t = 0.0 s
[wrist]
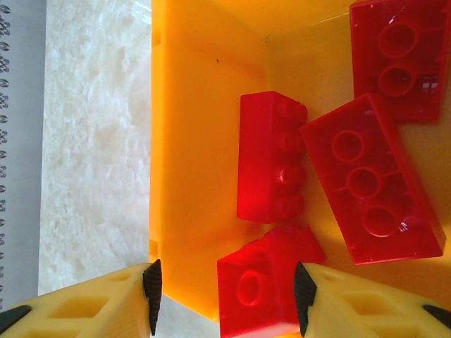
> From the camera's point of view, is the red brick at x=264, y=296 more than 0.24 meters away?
no
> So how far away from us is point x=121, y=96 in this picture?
0.287 meters from the camera.
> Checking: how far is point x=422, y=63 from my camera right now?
The camera is 0.105 meters from point x=422, y=63.
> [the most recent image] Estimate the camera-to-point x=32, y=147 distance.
It's roughly 0.488 meters from the lens.
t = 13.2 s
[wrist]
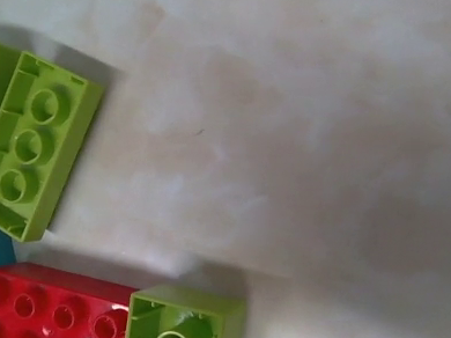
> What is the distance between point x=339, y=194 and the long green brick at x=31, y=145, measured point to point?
The distance is about 0.118 meters.
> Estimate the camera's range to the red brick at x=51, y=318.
Approximately 0.156 meters.
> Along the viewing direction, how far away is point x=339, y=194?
The depth is 0.144 meters.
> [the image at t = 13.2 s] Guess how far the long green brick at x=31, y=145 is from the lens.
0.183 meters.
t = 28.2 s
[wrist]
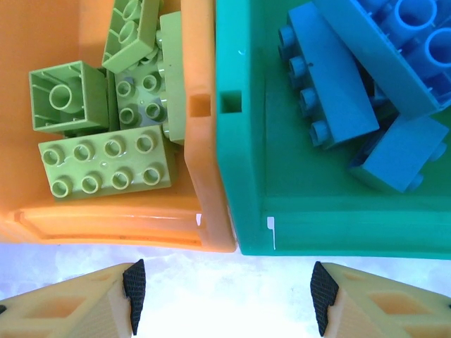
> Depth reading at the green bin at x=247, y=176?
Looks like 0.088 meters.
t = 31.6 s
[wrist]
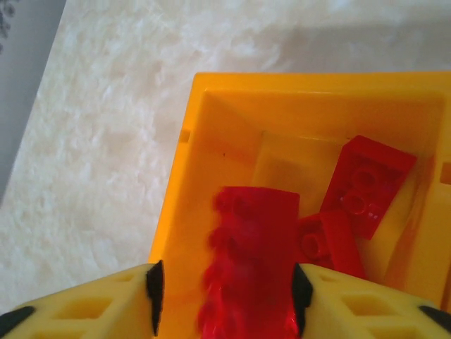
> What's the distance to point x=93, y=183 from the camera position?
Its depth is about 0.306 meters.
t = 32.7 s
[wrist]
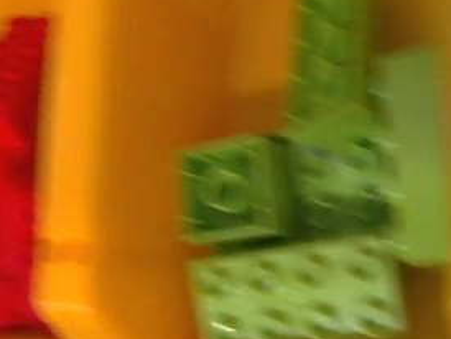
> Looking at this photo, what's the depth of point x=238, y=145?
Close to 0.216 meters.
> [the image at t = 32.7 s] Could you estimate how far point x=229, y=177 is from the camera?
0.217 meters, roughly.
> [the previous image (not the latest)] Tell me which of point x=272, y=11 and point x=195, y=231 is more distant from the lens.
The more distant is point x=272, y=11.
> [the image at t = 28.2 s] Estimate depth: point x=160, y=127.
Close to 0.136 meters.
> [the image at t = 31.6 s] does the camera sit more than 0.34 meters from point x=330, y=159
no
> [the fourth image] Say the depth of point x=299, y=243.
0.151 meters.
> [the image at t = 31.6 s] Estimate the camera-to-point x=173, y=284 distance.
Estimated at 0.155 meters.
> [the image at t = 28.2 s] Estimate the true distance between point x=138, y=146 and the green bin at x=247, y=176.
0.070 meters
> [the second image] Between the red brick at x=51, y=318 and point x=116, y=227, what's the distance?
Around 0.038 meters.
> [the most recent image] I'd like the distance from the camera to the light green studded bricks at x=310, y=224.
It's about 0.222 meters away.
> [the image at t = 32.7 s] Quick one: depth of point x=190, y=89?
0.238 meters.
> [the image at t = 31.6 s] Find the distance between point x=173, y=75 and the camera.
Approximately 0.270 meters.
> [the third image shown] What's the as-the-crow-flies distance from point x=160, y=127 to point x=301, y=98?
approx 0.071 meters
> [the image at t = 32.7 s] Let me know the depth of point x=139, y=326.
0.205 meters, roughly.
